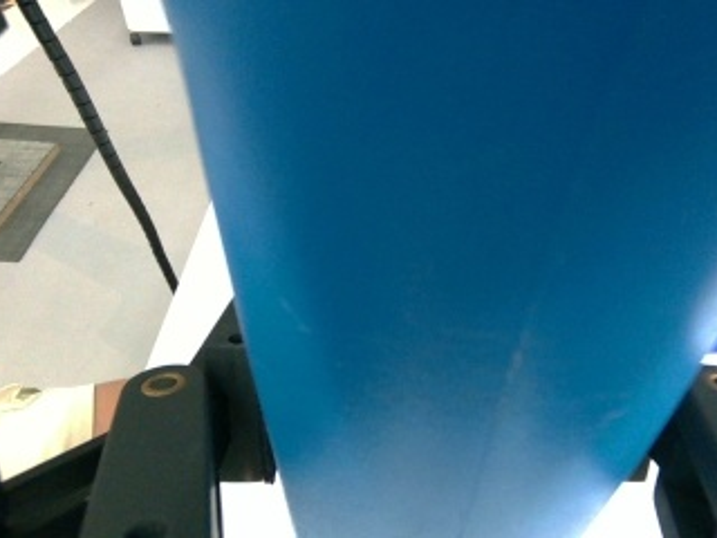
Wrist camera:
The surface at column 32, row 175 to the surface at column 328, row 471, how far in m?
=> Roughly 1.099 metres.
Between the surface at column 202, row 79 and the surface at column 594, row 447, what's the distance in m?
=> Roughly 0.060 metres.
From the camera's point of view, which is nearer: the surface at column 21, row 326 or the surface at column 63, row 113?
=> The surface at column 21, row 326.
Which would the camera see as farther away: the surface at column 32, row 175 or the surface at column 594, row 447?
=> The surface at column 32, row 175.
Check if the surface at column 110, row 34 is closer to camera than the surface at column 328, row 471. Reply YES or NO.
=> NO.
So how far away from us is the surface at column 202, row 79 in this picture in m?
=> Roughly 0.038 metres.
